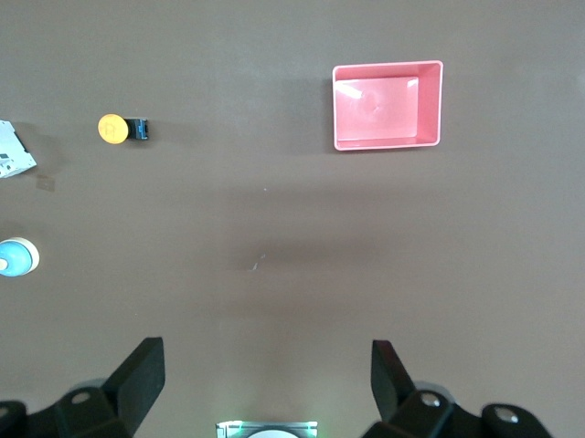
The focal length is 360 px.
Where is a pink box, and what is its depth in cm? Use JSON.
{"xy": [387, 104], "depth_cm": 53.6}
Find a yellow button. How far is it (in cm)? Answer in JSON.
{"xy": [112, 127], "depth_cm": 46.8}
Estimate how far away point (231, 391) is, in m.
0.667
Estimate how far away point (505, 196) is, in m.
0.574
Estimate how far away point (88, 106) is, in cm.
53.5
